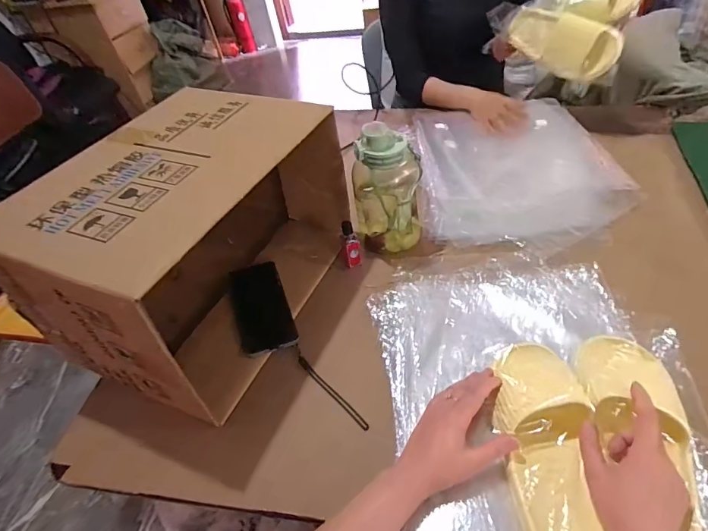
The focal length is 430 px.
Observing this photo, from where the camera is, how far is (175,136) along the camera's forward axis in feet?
1.986

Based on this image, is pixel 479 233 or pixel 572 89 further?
pixel 572 89

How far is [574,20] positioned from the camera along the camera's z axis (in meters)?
0.825

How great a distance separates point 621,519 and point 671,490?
0.054 meters

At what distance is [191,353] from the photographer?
0.608m

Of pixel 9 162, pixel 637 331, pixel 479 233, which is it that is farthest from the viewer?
pixel 9 162

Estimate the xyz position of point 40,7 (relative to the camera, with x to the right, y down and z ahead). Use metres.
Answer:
(-1.528, -1.263, 2.193)

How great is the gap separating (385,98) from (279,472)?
1.285 metres

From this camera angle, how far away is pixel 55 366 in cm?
164.2

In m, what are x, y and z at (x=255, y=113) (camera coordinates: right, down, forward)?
(-0.139, -0.218, 0.622)

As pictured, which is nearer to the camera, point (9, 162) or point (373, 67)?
point (373, 67)

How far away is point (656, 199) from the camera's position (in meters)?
0.721

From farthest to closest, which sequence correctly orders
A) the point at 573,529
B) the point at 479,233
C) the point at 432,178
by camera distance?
the point at 432,178 → the point at 479,233 → the point at 573,529

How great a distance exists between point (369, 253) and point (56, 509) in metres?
1.233

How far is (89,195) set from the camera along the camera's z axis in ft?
1.672

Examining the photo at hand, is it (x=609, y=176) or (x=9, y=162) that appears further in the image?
(x=9, y=162)

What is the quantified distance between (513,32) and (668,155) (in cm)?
42.8

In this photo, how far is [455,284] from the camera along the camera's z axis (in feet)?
2.140

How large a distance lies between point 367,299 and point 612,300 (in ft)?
1.159

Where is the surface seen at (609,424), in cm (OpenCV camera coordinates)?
(28.2, 17.5, 45.3)

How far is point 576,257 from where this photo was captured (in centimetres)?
65.6

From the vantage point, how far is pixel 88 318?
0.471m

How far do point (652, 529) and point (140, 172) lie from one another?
65.5 cm
